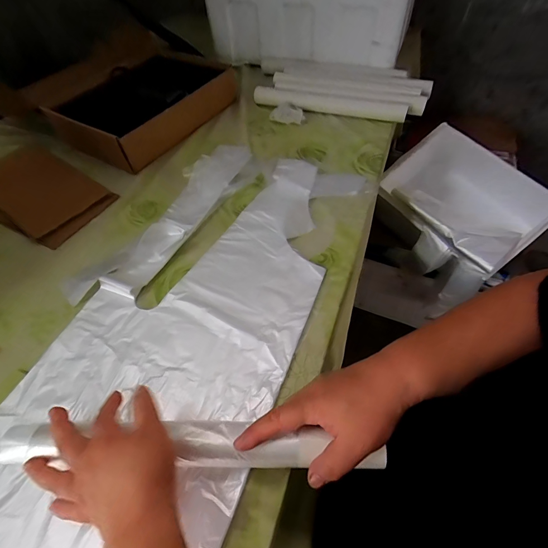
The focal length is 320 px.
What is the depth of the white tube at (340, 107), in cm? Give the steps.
Edges: (253, 94), (405, 114)
Real size ~ 35.1 cm
Size in pixels = sqrt((405 - 253)**2 + (114 - 94)**2) = 153 px
Depth = focal length * real size / size in pixels = 320 * 35.1 / 153 = 73.4 cm
